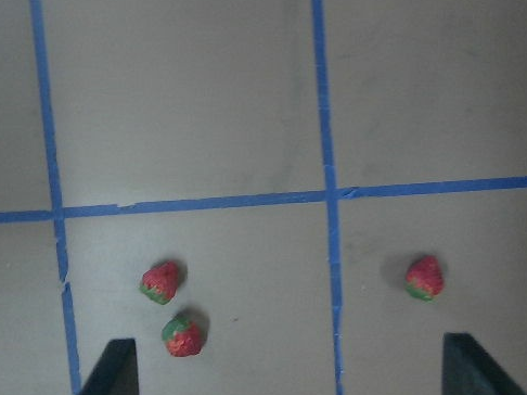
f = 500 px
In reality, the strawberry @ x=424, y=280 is 3 cm wide.
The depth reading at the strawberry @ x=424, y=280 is 42 cm.
